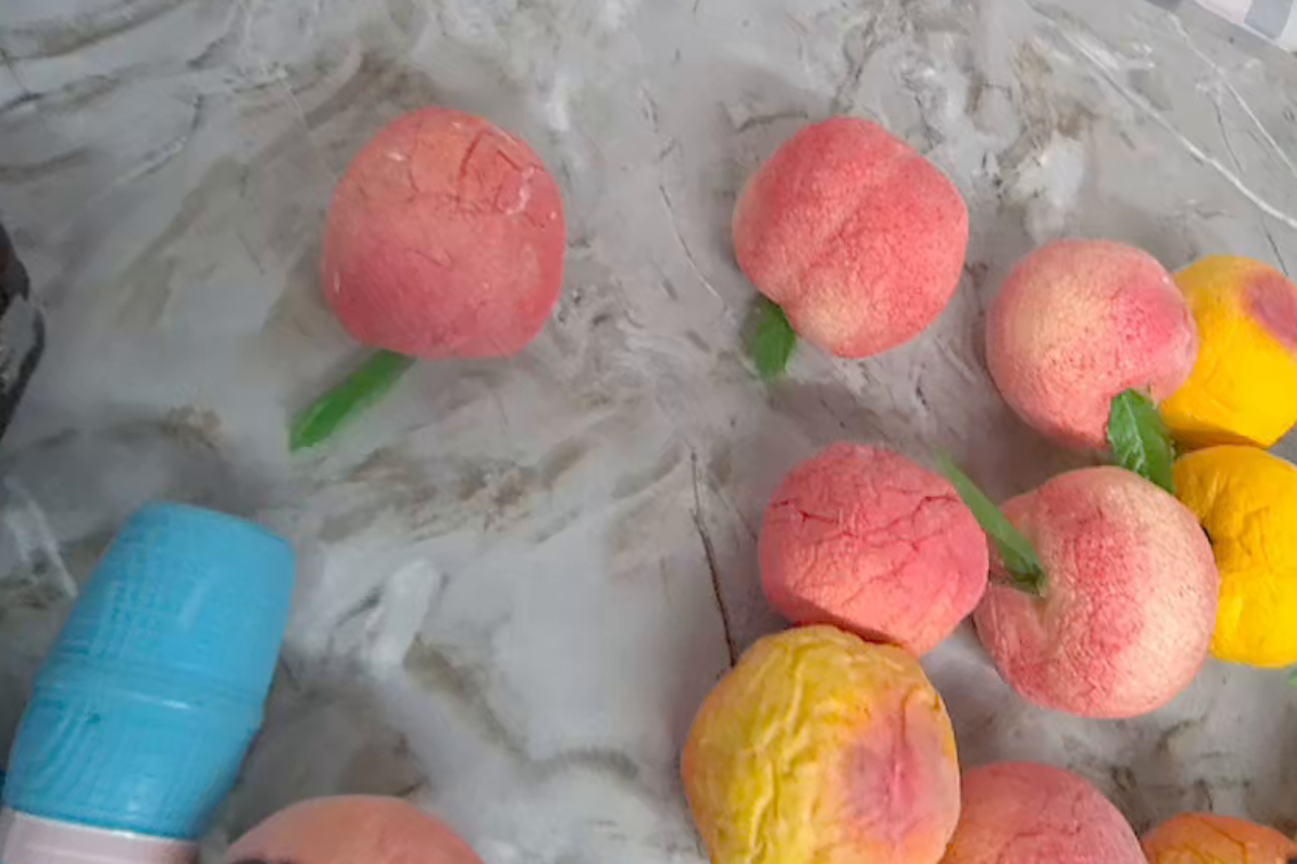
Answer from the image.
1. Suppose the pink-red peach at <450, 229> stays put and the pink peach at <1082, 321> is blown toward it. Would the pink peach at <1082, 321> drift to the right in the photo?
No
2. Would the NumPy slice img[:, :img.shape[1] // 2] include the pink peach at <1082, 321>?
No
